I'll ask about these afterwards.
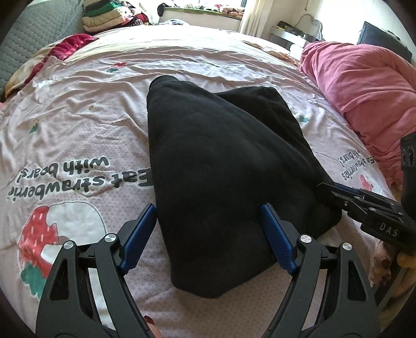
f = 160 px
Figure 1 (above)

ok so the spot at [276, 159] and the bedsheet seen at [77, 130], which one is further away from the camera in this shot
That's the bedsheet seen at [77, 130].
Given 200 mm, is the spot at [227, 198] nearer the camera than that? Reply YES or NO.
YES
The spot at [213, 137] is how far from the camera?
The depth is 128 mm.
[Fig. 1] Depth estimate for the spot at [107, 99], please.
Roughly 241 mm from the viewpoint.
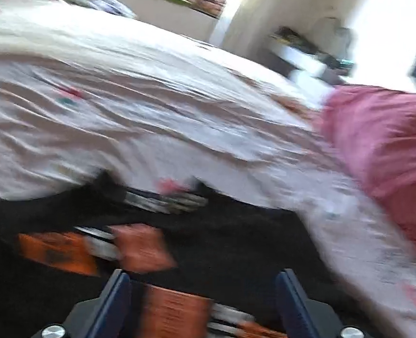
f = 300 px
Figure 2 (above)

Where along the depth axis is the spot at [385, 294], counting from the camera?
357 mm.
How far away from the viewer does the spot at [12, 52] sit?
481 mm or so.
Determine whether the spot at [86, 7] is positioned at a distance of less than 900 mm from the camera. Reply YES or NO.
NO
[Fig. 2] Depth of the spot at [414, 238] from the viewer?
The camera is 571 mm from the spot at [414, 238].
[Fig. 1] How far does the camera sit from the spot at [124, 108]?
Its depth is about 235 mm.
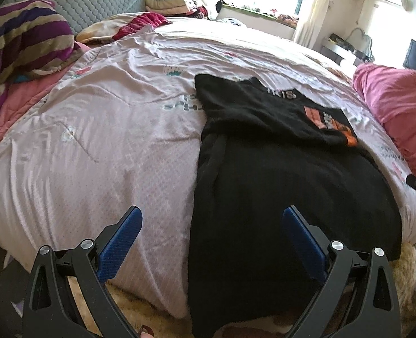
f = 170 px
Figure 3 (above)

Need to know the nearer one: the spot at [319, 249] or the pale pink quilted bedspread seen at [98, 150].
The spot at [319, 249] is the nearer one.
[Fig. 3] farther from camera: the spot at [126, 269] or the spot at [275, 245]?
The spot at [275, 245].
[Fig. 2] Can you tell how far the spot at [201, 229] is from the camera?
Its depth is about 315 mm.
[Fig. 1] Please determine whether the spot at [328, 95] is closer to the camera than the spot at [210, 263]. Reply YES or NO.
NO
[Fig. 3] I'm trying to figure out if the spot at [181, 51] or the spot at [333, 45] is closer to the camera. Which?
The spot at [181, 51], it seems.
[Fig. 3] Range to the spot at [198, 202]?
161 mm.
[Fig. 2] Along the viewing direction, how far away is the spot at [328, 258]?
371 mm.
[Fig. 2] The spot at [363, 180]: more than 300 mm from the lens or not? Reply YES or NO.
YES
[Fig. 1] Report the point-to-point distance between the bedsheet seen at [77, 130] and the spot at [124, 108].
It comes to 90 mm.
